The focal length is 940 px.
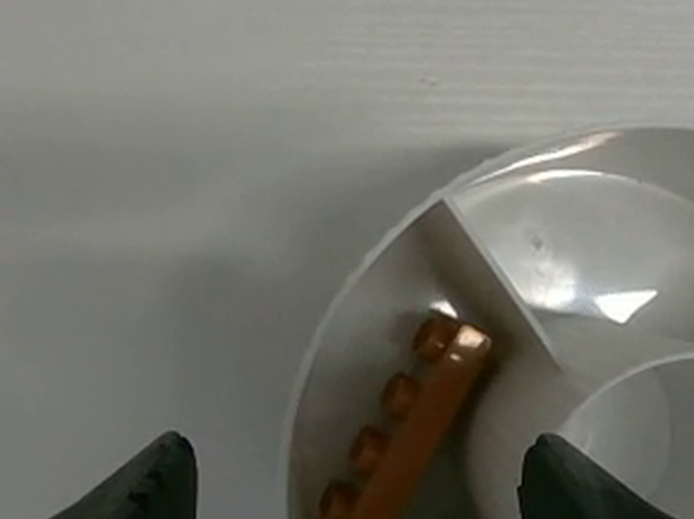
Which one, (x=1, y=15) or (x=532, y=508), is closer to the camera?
(x=532, y=508)

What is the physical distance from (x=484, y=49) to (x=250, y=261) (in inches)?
3.62

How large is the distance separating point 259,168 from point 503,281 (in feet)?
0.362

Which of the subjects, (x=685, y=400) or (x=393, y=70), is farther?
(x=393, y=70)

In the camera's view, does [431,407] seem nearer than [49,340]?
Yes

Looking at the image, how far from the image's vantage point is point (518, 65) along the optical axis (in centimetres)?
27.7

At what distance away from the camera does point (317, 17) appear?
0.275m

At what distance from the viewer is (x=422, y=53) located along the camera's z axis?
276 mm

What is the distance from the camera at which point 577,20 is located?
27.7cm

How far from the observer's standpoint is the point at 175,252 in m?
0.273

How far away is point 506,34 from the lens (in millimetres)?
277

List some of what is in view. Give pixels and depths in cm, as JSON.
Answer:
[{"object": "dish", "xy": [647, 245], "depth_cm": 25.4}]

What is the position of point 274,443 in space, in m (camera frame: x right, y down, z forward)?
(-0.021, 0.054, 0.274)

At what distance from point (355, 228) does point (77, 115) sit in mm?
85

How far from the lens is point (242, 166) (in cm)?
27.4

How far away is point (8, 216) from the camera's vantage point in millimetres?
272

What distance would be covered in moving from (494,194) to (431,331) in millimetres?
45

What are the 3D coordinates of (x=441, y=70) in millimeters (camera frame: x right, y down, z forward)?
(28, -55, 276)
